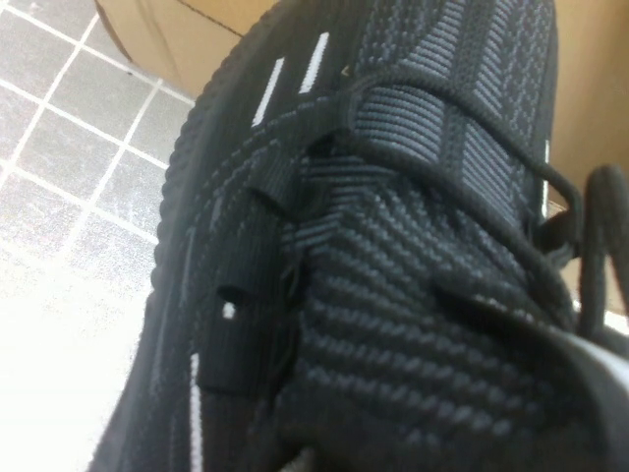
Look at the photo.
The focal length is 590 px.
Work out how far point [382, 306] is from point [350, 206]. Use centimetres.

2.3 cm.

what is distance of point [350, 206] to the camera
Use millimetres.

99 mm.

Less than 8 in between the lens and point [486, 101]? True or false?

True.

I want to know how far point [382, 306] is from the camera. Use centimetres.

8.1 cm.

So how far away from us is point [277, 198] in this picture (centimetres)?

10.4 cm.

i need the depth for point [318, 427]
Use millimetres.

74 mm.

